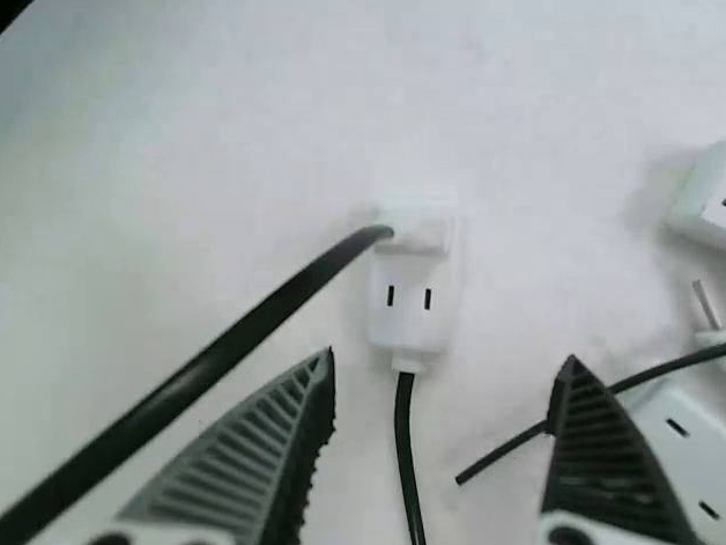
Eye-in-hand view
Between point (x=526, y=362) and point (x=549, y=495), the greater distance from the camera belongs to point (x=526, y=362).
Depth-wise, point (x=327, y=182) exceeds point (x=672, y=529) by 119 mm.
Seen from the camera, point (x=395, y=419) lies at a depth of 185 mm.
The camera depth at point (x=282, y=164) is 199 mm.
The camera sees point (x=629, y=348) at a depth of 172 mm.
